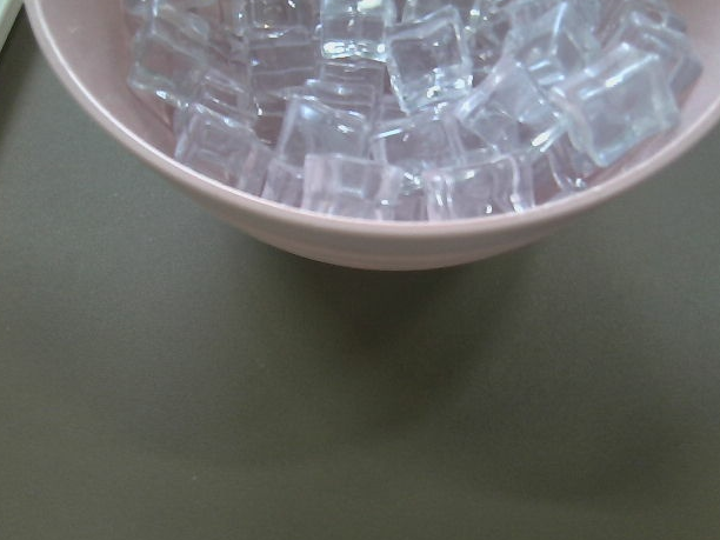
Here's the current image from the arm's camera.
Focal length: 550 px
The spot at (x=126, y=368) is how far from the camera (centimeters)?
Approx. 19.6 cm
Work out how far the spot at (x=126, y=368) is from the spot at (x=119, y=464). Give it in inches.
Approx. 1.3 in
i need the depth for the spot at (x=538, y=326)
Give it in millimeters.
Approx. 202 mm
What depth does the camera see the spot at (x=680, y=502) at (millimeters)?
Approx. 181 mm
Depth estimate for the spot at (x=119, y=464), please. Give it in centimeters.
Approx. 18.4 cm
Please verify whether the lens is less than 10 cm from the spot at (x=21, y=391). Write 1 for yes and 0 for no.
0
